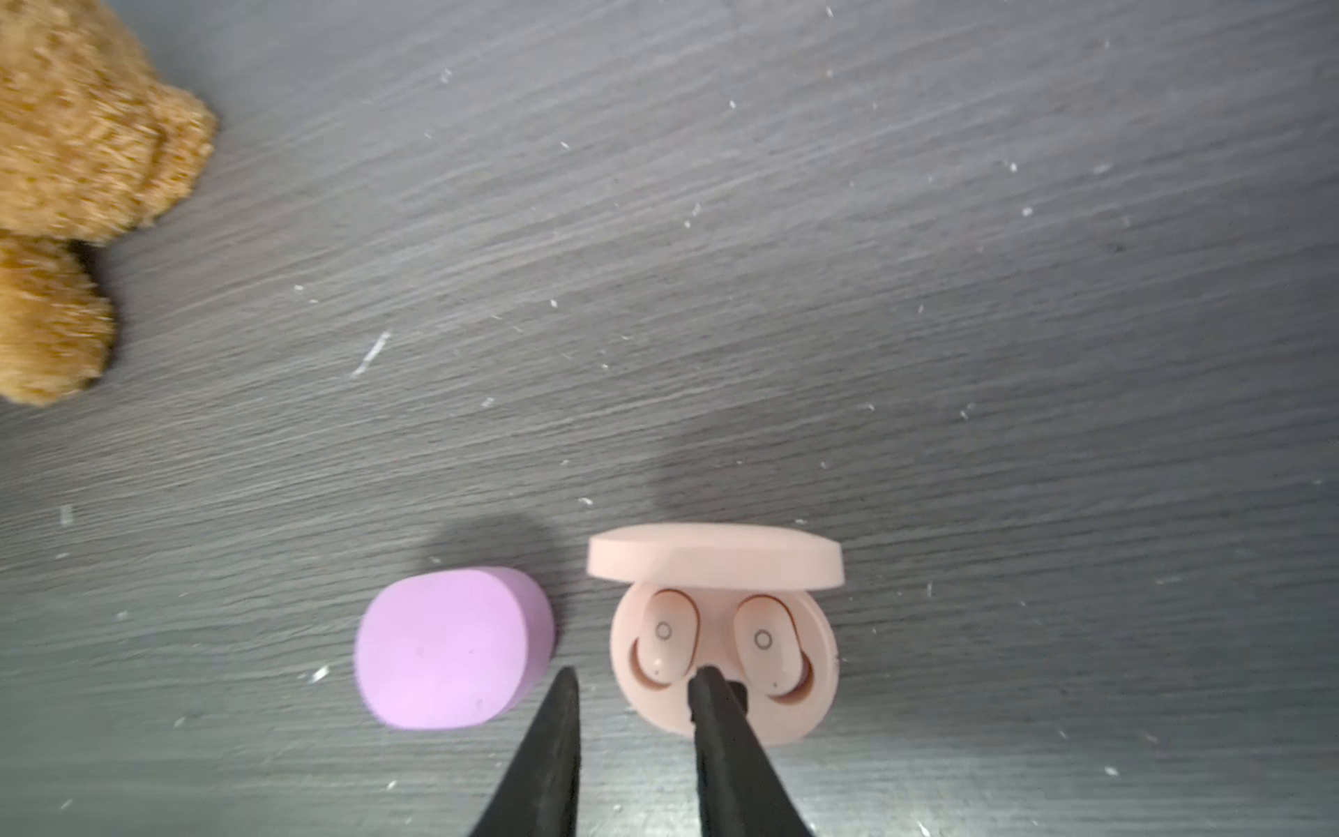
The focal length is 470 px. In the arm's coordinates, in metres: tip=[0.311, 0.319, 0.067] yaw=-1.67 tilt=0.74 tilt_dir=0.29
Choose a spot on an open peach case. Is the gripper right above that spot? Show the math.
Open peach case: pixel (787, 724)
Going straight down, the gripper lands at: (676, 650)
Error right in the picture ≈ 0.027 m
Error up in the picture ≈ -0.015 m
Picture right, in the arm's axes = (cos(yaw), sin(yaw)) = (cos(-1.67), sin(-1.67)) = (-0.099, -0.995)
Picture up, in the arm's axes = (-sin(yaw), cos(yaw)) = (0.995, -0.099)
Move = error right · picture right + error up · picture up = 0.027 · (-0.099, -0.995) + (-0.015) · (0.995, -0.099) = (-0.018, -0.025) m
Target = tip + move = (0.311, 0.319) + (-0.018, -0.025) = (0.293, 0.294) m
Distance to move = √((-0.018)² + (-0.025)²) = 0.031 m
Lined up (within 0.02 m)? 0.031 ≥ 0.02, so no
